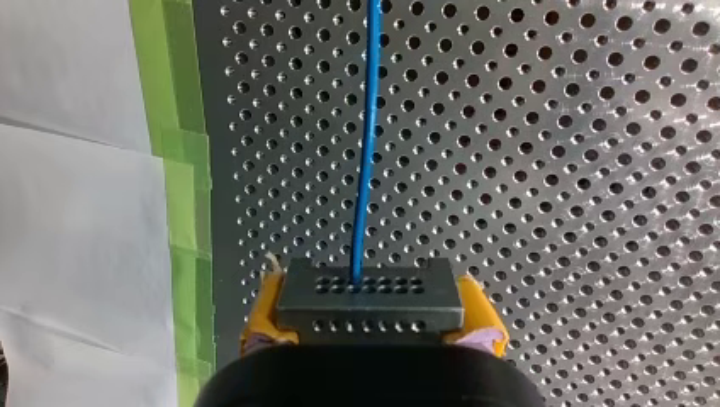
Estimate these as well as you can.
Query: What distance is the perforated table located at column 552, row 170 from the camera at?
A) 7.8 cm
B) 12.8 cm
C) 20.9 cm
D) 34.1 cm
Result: D)
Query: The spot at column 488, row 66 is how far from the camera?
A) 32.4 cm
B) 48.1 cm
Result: A)
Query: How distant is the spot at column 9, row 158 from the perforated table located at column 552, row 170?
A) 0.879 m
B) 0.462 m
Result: B)
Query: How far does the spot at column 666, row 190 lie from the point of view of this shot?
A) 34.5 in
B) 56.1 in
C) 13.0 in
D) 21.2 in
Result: C)
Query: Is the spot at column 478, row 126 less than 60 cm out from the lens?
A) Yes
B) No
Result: A)
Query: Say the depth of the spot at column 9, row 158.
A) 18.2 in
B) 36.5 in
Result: A)
